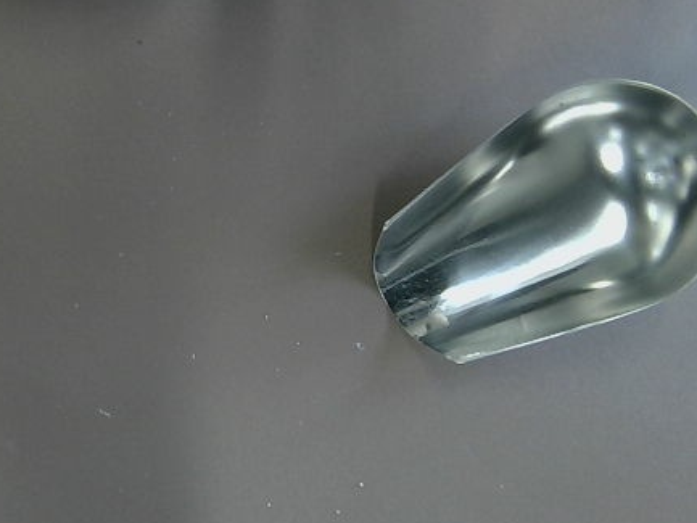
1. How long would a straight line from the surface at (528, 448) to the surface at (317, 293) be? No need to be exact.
~121 millimetres
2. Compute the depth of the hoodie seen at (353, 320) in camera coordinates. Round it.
I don't see the hoodie anywhere in the frame.
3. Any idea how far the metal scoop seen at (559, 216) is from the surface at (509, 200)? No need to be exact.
About 22 millimetres apart.
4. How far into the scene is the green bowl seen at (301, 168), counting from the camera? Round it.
I can't spot any green bowl.
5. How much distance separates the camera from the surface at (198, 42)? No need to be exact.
It's roughly 330 millimetres from the lens.
